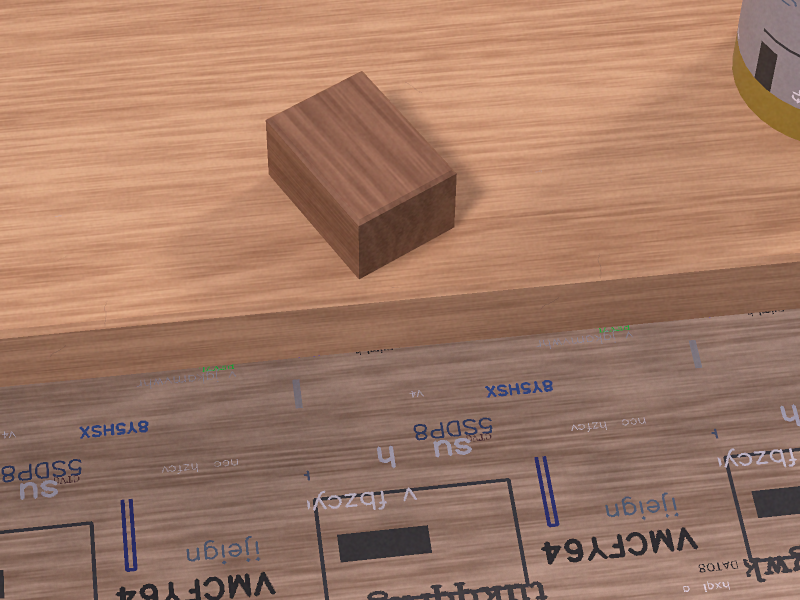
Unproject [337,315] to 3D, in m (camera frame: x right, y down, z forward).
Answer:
(-0.020, 0.005, 0.741)

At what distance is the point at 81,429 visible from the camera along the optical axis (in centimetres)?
175.8

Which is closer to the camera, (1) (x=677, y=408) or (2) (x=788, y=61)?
(2) (x=788, y=61)

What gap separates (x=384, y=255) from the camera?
2.424 feet

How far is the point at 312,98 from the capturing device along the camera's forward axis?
2.451 feet

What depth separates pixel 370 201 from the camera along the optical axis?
72.2cm

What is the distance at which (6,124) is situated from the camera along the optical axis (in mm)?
778

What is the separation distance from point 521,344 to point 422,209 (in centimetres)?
108.1

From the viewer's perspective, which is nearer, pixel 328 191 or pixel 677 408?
pixel 328 191

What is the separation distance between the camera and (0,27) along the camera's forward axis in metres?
0.81

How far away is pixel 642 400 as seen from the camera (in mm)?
1779

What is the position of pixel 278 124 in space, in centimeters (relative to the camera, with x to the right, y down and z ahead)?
(-3.9, -5.6, 74.0)

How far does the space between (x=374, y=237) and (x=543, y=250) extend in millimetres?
58

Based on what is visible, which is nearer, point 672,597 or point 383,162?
point 383,162

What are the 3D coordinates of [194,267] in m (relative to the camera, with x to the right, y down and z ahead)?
(-0.065, -0.010, 0.743)

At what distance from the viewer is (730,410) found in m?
1.77

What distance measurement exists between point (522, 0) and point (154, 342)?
0.18 meters

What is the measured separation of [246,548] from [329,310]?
3.215 ft

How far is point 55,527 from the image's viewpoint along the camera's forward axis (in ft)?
5.60

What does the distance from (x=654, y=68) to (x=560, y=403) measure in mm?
994
